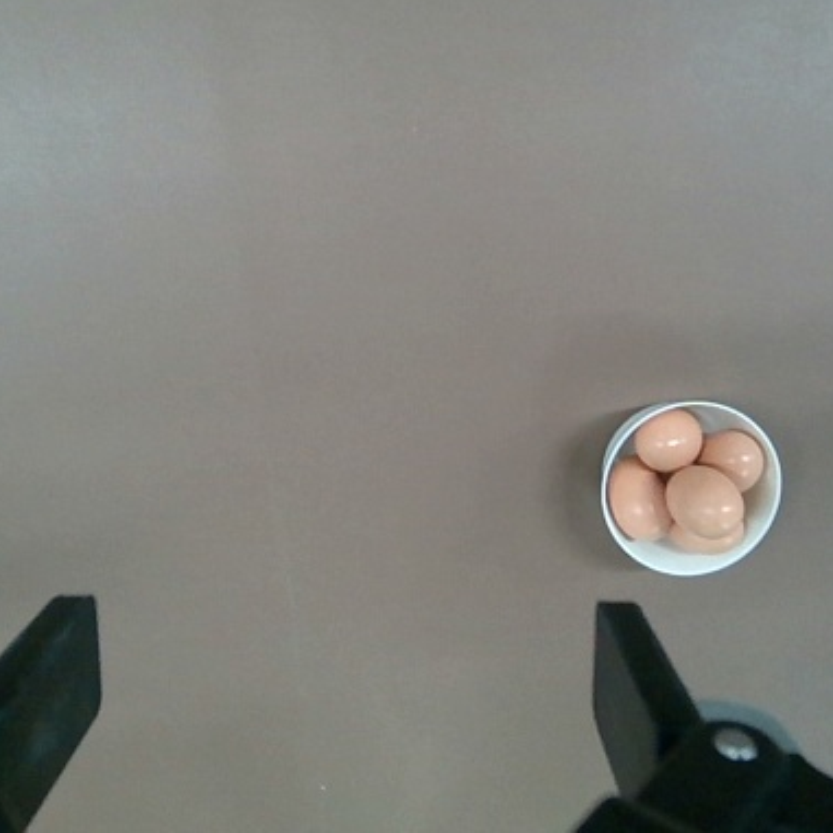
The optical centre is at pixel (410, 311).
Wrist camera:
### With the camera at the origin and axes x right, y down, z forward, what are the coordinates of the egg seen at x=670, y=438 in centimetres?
16.9, 8.2, 55.0

